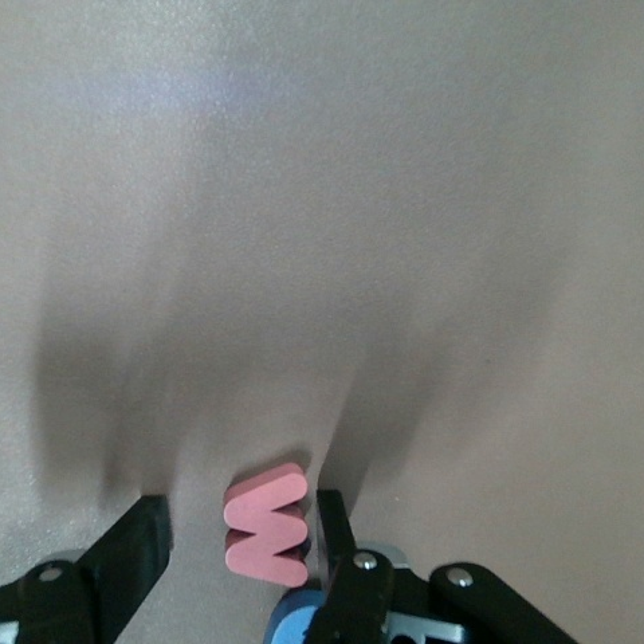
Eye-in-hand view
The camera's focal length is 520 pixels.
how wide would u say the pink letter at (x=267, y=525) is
~2.3 centimetres
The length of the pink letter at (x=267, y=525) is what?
~3.3 centimetres
